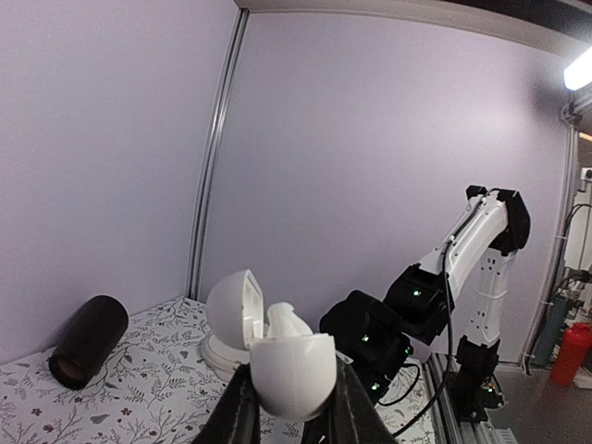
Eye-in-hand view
estimated 3D distance, point (x=210, y=393) to point (x=388, y=263) (cm):
53.5
nearest pick (point (x=213, y=392), point (x=168, y=168)):
point (x=213, y=392)
point (x=181, y=174) vs point (x=210, y=393) nearer:
point (x=210, y=393)
closer to viewer point (x=197, y=228) vs point (x=388, y=263):
point (x=388, y=263)
